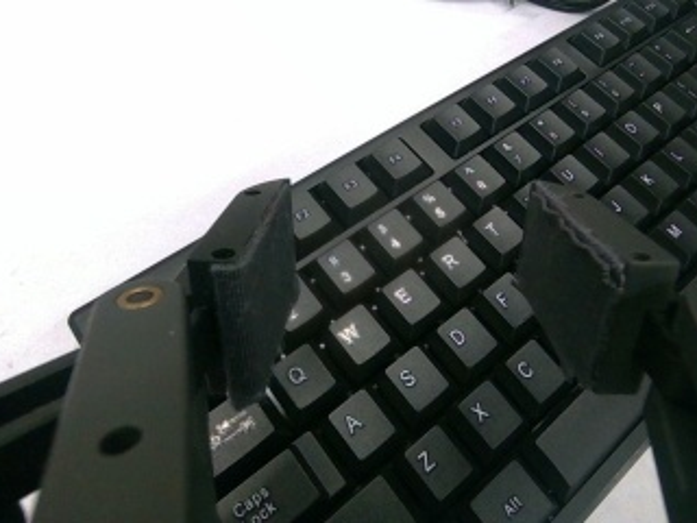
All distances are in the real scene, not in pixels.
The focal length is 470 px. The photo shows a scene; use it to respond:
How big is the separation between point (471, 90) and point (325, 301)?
102mm

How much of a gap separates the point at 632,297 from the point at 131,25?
0.755 ft

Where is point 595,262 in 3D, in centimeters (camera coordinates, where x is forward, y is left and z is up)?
(7.6, -4.1, 0.0)

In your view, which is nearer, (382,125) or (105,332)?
(105,332)

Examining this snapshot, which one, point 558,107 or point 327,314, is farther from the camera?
point 558,107

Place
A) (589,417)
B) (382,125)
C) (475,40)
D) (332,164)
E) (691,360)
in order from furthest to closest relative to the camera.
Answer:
(475,40), (382,125), (332,164), (589,417), (691,360)

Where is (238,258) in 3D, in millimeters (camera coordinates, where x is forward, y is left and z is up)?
(80, 18, 1)

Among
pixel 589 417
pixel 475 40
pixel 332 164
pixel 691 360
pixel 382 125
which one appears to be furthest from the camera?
pixel 475 40

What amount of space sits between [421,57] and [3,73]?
0.570 feet

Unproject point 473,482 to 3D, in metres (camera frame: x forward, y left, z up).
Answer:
(0.119, -0.032, -0.057)

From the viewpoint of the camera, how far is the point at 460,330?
0.435 feet

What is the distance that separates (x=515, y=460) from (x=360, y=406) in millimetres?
42

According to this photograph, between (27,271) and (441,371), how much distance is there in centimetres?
13.5

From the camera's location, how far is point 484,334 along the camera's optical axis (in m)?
0.132

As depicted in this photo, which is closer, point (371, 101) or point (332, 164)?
point (332, 164)

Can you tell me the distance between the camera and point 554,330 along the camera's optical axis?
91 mm

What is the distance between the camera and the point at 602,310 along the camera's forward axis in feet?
0.244

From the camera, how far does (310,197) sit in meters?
0.150

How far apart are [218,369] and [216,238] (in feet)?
0.076

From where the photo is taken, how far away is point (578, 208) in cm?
9.0

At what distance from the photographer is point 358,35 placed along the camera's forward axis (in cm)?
22.0

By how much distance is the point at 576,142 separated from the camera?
0.170 meters

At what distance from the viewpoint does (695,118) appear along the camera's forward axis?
0.587 ft
